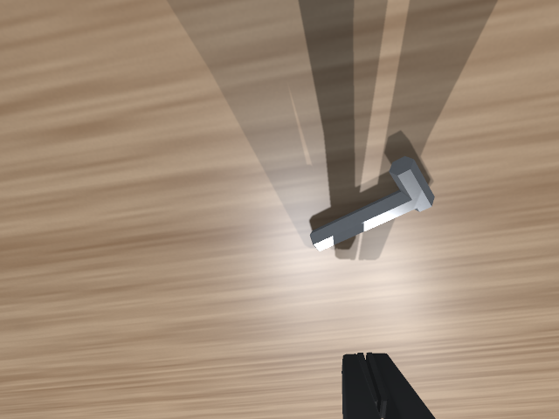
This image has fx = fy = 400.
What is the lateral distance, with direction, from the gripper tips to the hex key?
0.1 centimetres right
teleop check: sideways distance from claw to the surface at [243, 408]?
4.2 centimetres left
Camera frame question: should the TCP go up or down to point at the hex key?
Up
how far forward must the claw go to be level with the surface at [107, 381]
~4.5 centimetres
